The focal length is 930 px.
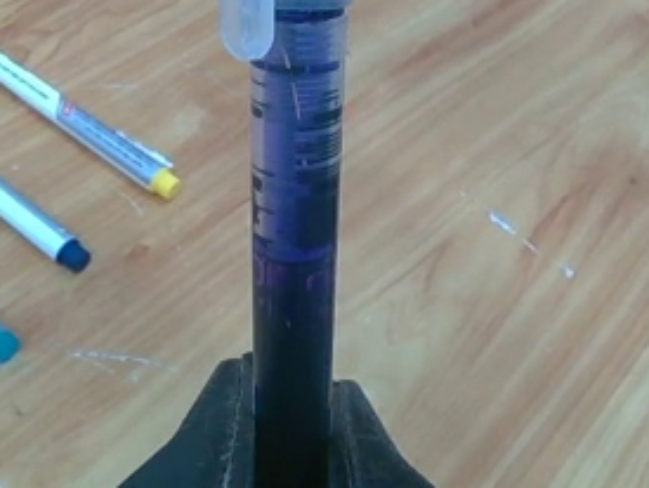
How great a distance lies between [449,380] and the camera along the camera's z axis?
0.323m

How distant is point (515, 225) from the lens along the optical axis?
37.2 centimetres

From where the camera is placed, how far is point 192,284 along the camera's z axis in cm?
32.2

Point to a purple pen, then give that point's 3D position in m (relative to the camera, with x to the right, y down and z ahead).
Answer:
[291,295], at (-0.004, 0.006, 0.101)

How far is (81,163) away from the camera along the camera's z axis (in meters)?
0.342

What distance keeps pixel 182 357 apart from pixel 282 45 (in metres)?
0.228

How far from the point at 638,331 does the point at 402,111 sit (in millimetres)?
131

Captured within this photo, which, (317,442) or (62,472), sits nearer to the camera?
(317,442)

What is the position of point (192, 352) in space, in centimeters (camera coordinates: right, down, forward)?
(-4.4, 3.6, 30.7)

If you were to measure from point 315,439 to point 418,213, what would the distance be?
0.259 meters

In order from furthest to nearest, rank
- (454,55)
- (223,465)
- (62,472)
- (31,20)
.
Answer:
1. (454,55)
2. (31,20)
3. (62,472)
4. (223,465)

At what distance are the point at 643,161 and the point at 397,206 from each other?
122 millimetres

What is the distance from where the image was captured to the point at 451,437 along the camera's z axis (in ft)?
1.017

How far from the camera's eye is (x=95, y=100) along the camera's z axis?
1.185ft

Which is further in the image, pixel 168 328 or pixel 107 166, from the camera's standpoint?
pixel 107 166

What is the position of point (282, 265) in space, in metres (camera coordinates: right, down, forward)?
(-0.005, 0.002, 0.099)

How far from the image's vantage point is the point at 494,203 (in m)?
0.376

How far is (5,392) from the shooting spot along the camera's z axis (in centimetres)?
28.4
